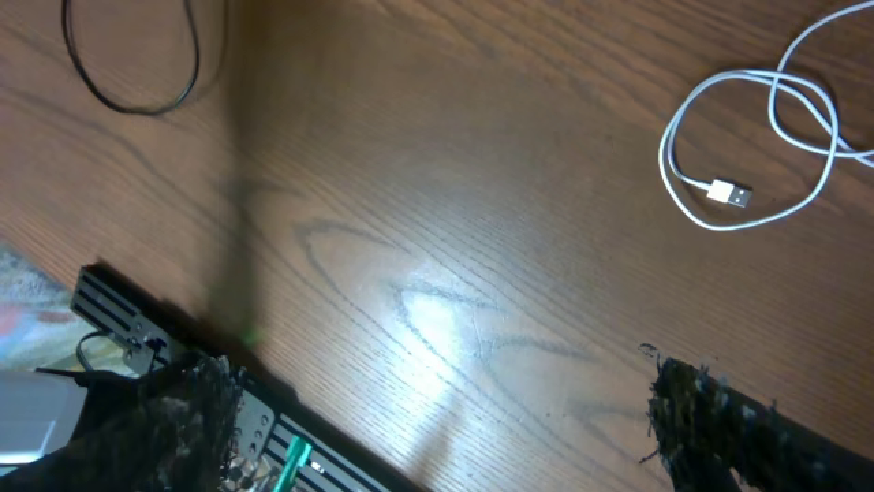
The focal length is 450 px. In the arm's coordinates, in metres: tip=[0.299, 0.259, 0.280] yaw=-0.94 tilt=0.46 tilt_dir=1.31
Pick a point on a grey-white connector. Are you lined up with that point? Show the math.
Grey-white connector: pixel (724, 192)
Going straight down, the gripper lands at: (538, 261)
Gap right in the picture: about 0.131 m
Gap up in the picture: about 0.058 m
Picture right, in the arm's axes = (cos(yaw), sin(yaw)) = (cos(-0.94), sin(-0.94)) = (0.590, -0.808)
Picture up, in the arm's axes = (-sin(yaw), cos(yaw)) = (0.808, 0.590)
Move = gap right * picture right + gap up * picture up = 0.131 * (0.590, -0.808) + 0.058 * (0.808, 0.590) = (0.124, -0.072) m
Target = tip + move = (0.299, 0.259) + (0.124, -0.072) = (0.423, 0.187) m
Length of the move = sqrt(0.124^2 + (-0.072)^2) = 0.143 m
Lined up (within 0.02 m)? 0.143 >= 0.02, so no
